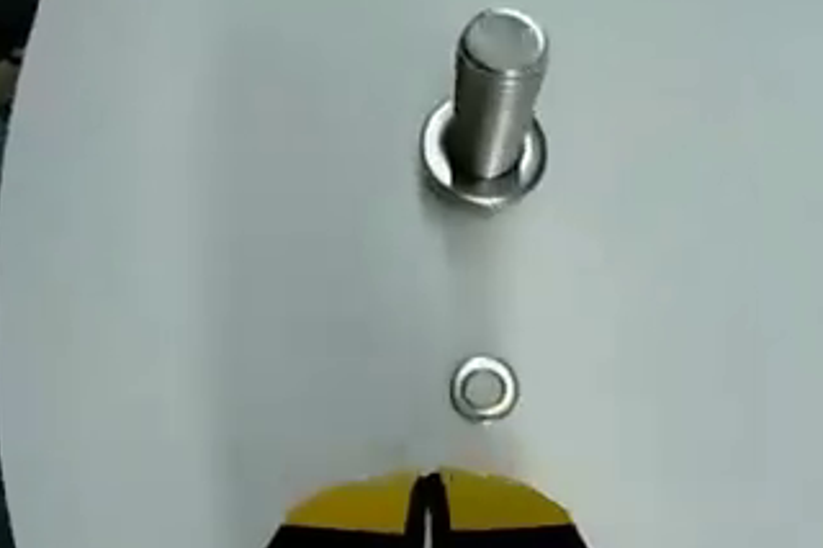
(1) would the small steel washer at pixel <479, 374> be more than 5 cm across
(yes/no)
Solution: No
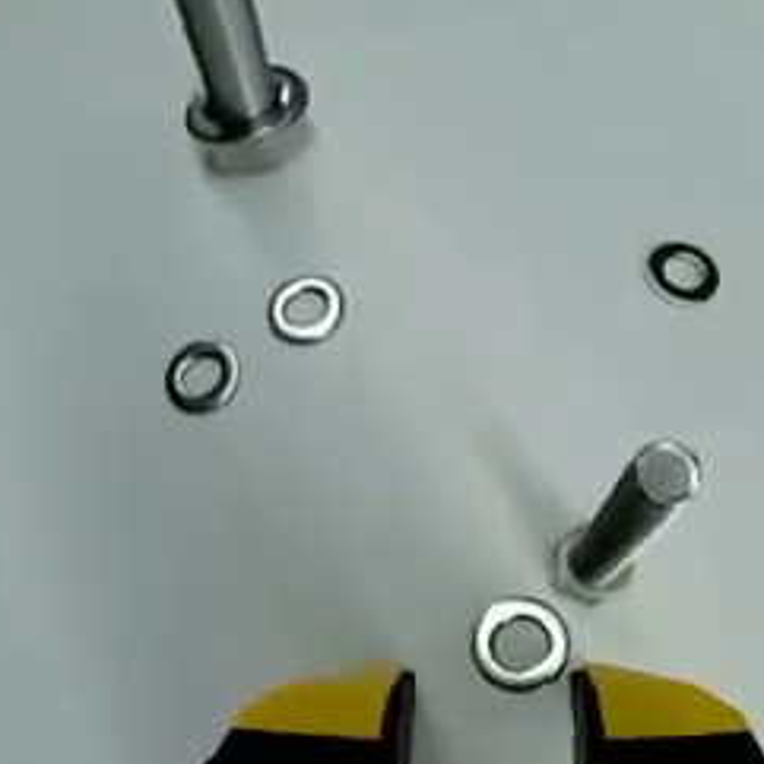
(2) would the washer at pixel <518, 610> be more than 4 cm across
(yes/no)
Solution: No
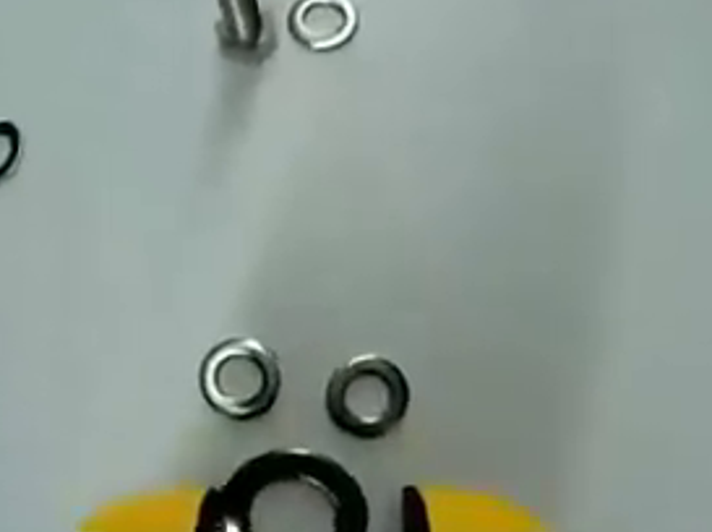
(3) would the small washer at pixel <363, 366> be more than 4 cm across
(yes/no)
Solution: No
